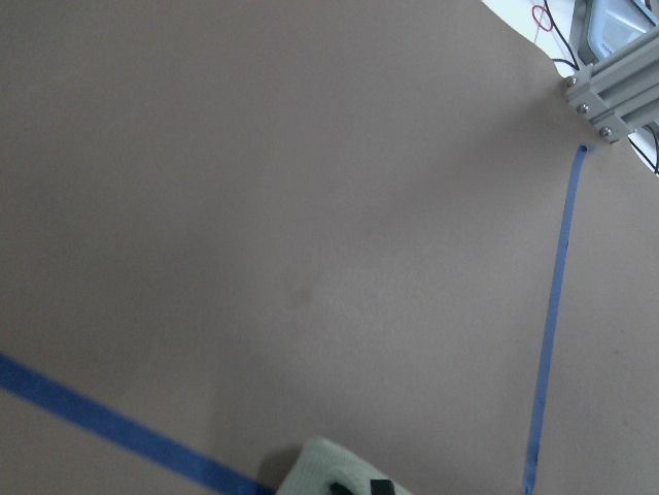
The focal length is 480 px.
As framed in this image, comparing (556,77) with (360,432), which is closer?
(360,432)

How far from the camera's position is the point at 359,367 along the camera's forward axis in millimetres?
247

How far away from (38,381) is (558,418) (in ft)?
0.965

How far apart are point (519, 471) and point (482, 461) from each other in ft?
0.098

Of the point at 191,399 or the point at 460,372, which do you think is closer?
the point at 191,399

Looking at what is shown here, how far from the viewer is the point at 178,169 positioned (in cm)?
23.2

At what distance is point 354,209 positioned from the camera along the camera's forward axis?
0.278m

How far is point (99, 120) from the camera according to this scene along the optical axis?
0.220 meters

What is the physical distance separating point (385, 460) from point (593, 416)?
0.176 meters

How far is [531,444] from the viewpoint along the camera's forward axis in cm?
29.2

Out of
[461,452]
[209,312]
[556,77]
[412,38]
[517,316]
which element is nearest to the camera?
[209,312]

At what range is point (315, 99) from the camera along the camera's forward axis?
28.7 centimetres

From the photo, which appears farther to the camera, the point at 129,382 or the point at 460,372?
the point at 460,372

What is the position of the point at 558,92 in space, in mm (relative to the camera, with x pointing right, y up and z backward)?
(202, 140, -423)

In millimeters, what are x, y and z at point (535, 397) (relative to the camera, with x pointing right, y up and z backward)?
(131, -94, -305)

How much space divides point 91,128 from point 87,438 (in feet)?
0.436

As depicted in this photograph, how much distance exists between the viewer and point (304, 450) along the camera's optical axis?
0.220 metres

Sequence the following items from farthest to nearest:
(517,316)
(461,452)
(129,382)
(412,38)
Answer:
(412,38)
(517,316)
(461,452)
(129,382)

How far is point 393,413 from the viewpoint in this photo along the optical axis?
9.81 inches

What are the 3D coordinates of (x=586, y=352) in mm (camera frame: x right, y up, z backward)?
(184, -73, -343)

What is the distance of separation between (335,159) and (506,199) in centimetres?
14.3

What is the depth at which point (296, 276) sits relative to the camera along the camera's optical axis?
0.247 m

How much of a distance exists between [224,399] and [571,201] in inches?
12.57
